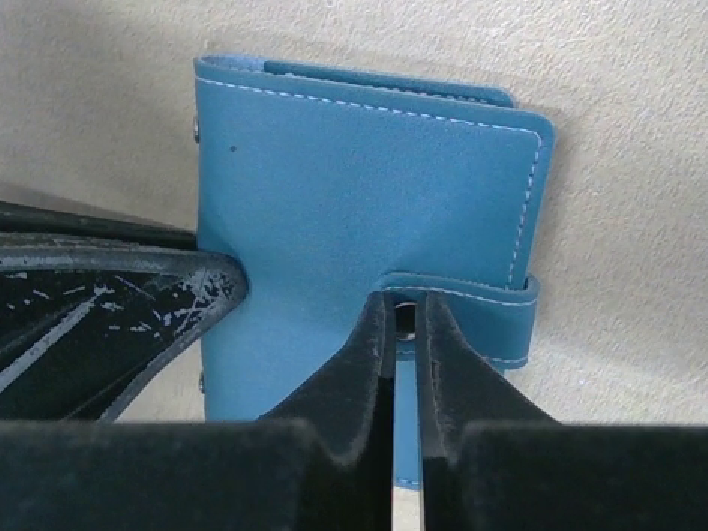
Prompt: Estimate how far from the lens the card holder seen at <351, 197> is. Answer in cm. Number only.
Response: 14.5

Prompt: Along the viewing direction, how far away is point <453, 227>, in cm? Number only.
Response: 14.2

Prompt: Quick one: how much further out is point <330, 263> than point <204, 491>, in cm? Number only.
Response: 12.1

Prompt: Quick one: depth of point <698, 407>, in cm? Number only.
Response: 15.9

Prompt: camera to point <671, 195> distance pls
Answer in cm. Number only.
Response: 13.9

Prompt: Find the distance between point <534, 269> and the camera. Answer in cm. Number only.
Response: 15.5

